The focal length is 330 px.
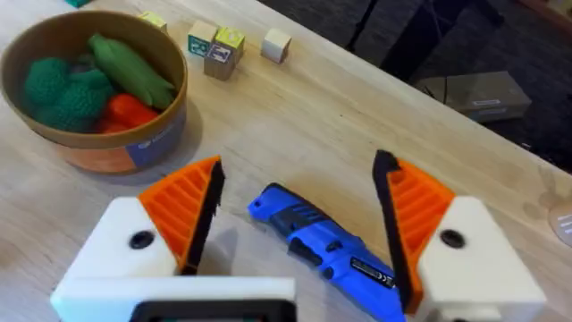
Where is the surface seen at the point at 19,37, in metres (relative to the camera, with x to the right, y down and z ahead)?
(-0.226, -0.100, 0.273)

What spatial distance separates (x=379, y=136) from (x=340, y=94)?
0.09 metres

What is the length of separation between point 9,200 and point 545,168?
0.69 metres

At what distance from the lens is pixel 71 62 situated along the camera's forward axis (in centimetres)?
32.0

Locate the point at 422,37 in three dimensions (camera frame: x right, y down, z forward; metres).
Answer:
(0.545, -0.492, 1.345)

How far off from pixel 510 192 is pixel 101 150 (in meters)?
0.51

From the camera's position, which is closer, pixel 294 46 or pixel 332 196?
pixel 332 196

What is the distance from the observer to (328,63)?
523mm

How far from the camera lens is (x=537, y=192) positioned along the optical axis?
47.4cm

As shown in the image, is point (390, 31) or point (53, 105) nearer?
point (53, 105)

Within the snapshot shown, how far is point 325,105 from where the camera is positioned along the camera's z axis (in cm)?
47.1

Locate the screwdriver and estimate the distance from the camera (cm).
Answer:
(326, 250), 31.5 cm

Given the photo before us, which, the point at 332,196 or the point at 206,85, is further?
the point at 206,85

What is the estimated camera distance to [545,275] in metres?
0.40

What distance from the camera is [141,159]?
1.043 feet

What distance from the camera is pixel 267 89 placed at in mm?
463

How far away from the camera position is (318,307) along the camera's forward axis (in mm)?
326

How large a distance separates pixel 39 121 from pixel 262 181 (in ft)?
0.71
